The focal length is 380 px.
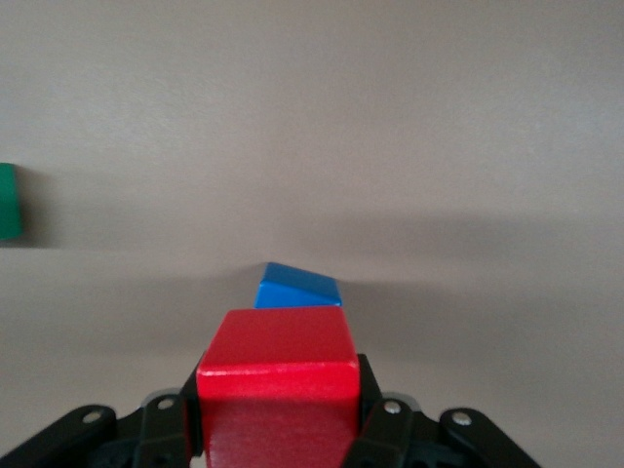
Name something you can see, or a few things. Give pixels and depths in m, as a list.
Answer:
- red block (278, 391): 0.121 m
- blue block (297, 287): 0.232 m

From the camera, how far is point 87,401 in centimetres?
28.1

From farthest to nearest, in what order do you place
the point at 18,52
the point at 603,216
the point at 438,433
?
the point at 603,216 > the point at 18,52 > the point at 438,433

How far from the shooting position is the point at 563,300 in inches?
10.74

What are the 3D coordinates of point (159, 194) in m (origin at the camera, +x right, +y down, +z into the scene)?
(-0.105, -0.028, 0.255)

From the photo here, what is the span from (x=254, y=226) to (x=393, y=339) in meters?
0.130

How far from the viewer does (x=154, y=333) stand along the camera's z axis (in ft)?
0.895

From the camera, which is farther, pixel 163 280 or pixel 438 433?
pixel 163 280

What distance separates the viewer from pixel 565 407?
288 millimetres

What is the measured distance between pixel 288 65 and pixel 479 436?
0.737 ft

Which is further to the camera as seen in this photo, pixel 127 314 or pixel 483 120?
pixel 127 314

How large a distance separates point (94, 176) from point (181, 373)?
0.502ft

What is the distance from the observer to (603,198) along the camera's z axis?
0.260 meters

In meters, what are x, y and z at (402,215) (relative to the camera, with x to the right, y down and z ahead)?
(0.060, -0.013, 0.260)

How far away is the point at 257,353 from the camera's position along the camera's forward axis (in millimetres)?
127

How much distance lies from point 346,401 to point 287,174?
0.165 m

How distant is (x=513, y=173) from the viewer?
0.840 ft

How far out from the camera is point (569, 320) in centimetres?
27.6
